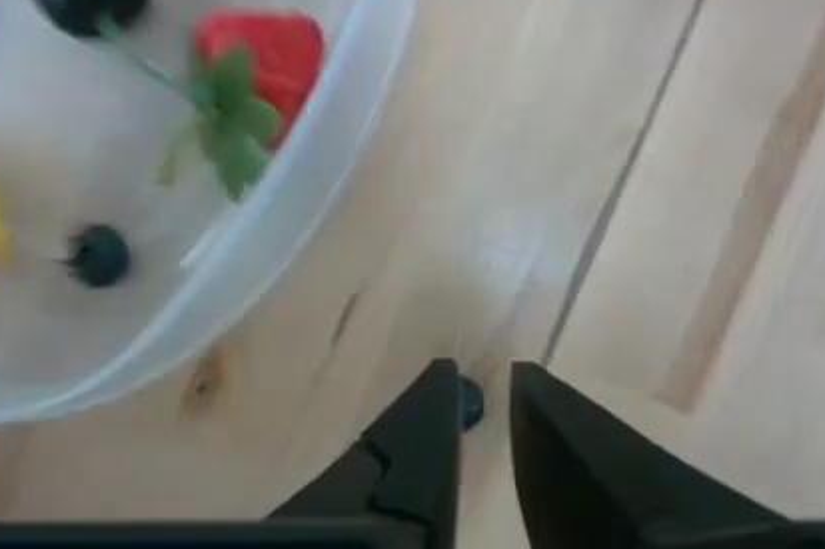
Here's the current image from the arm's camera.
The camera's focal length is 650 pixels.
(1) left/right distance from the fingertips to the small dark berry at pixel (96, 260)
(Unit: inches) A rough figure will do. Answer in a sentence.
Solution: With respect to the gripper tips, the lateral displacement of the small dark berry at pixel (96, 260) is 4 inches left.
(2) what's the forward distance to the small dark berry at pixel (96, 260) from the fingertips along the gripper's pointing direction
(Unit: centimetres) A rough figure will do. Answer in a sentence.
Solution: Along the tool axis, the small dark berry at pixel (96, 260) sits beyond the tool tip by 8 centimetres.
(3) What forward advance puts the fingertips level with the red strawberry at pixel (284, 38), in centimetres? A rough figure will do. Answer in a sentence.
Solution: Counting only the direction the gripper points, the red strawberry at pixel (284, 38) is ahead of the jaw tips by 9 centimetres.
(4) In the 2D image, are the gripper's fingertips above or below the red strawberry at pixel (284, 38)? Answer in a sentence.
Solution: The gripper's fingertips appear below the red strawberry at pixel (284, 38) in the 2D image.
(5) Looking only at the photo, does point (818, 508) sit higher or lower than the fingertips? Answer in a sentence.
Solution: Point (818, 508) is lower in the photo.
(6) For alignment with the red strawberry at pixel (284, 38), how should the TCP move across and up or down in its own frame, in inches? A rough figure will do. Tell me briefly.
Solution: Shift 2 inches left and 2 inches up.
